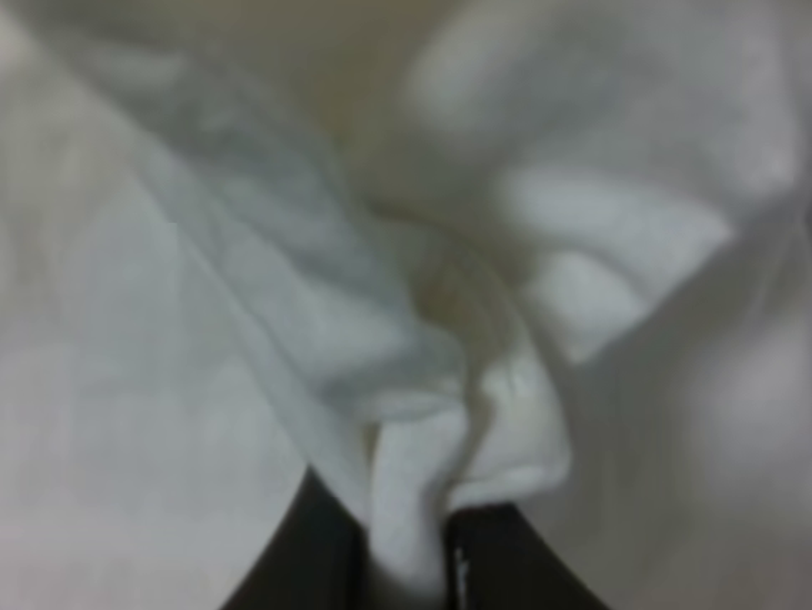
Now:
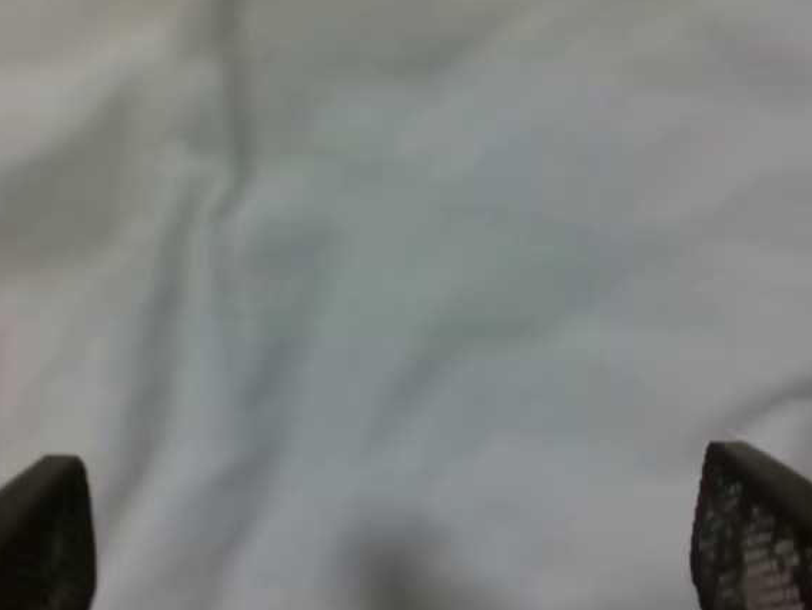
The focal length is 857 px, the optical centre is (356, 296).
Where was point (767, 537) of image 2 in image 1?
on the gripper
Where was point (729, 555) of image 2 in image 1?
on the gripper
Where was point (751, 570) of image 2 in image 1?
on the gripper
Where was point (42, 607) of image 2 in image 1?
on the gripper
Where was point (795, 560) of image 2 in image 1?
on the gripper
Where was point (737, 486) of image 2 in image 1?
on the gripper
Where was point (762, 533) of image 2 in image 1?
on the gripper
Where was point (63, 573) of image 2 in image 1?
on the gripper
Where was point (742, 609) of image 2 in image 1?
on the gripper
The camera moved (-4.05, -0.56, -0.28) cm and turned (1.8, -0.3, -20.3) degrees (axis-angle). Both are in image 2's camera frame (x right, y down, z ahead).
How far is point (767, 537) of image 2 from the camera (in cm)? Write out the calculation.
In image 1: it moves with the camera, so can't triangulate
Estimated depth ≈ 10.6 cm
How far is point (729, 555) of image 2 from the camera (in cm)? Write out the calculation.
In image 1: it moves with the camera, so can't triangulate
Estimated depth ≈ 11.7 cm
